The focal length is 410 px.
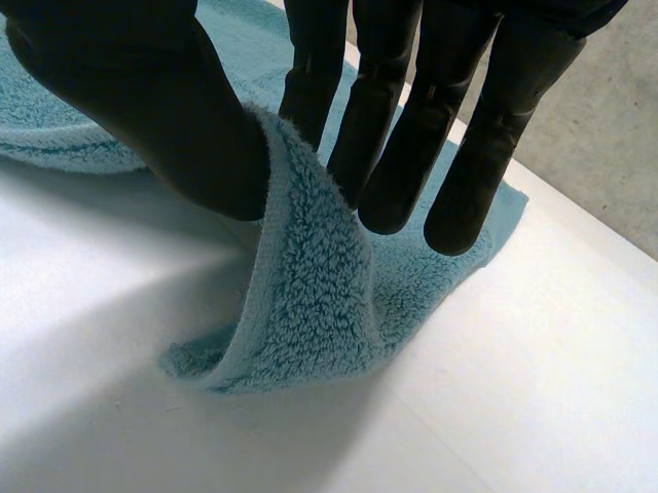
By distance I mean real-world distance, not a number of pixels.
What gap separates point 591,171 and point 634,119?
7.8cm

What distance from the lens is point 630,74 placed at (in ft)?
1.666

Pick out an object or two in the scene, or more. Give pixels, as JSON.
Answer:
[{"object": "table", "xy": [514, 390]}, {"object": "cloth", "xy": [309, 309]}]

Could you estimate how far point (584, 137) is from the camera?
553 millimetres

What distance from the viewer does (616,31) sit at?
1.653 ft

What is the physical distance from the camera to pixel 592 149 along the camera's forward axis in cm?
55.2

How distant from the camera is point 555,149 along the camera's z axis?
1.890ft

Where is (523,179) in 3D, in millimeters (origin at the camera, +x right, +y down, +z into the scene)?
(268, -87, 544)

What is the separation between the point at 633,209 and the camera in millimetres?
545

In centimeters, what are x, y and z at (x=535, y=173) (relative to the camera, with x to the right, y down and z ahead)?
(31.1, -10.4, 59.8)

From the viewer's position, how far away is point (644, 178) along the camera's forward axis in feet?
1.739

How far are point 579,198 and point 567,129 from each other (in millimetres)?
100

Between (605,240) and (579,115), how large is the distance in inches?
7.01

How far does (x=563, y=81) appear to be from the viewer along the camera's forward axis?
547mm
